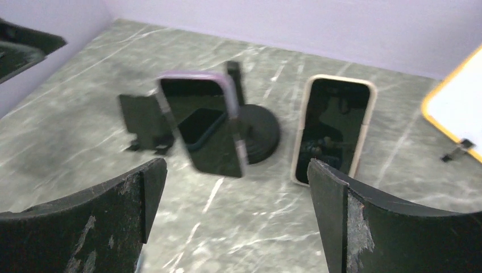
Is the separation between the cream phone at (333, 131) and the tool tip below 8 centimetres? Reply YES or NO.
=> NO.
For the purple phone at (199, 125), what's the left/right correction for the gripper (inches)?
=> From here, 1.7 inches left.
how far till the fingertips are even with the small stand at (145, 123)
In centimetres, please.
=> I'd say 18.1 centimetres.
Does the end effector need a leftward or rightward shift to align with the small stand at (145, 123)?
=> Left, no doubt.
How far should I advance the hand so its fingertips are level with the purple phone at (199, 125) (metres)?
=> 0.092 metres along the approach axis.
